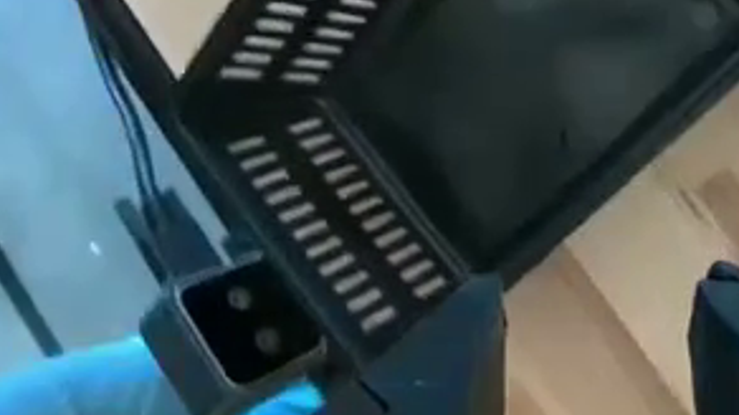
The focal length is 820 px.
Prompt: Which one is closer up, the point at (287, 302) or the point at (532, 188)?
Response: The point at (532, 188)

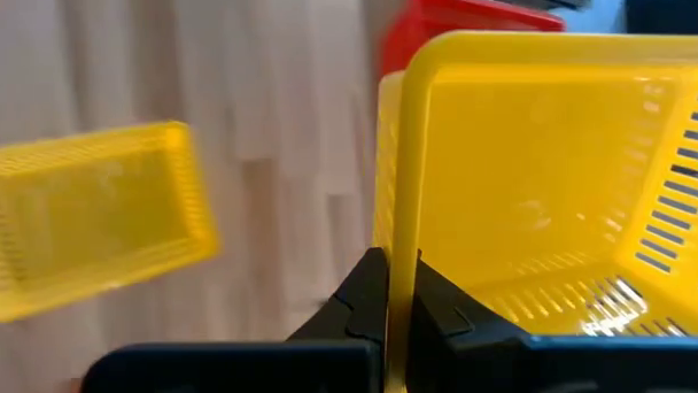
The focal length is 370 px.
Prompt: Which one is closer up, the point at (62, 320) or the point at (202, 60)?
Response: The point at (62, 320)

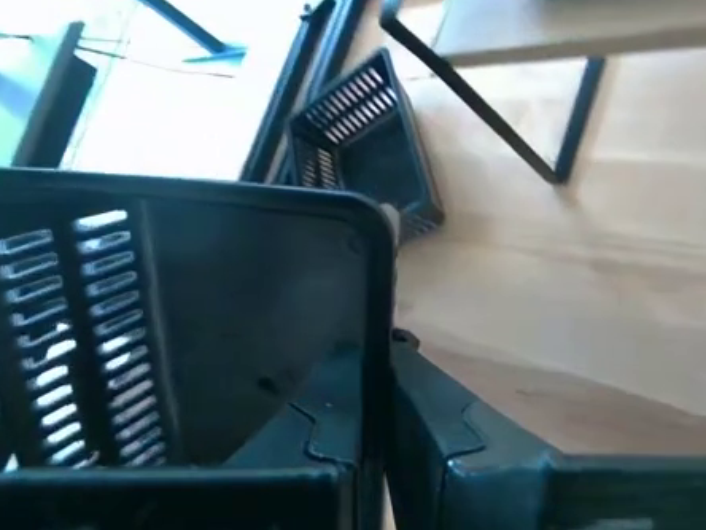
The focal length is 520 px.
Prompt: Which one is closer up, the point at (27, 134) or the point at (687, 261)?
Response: The point at (687, 261)

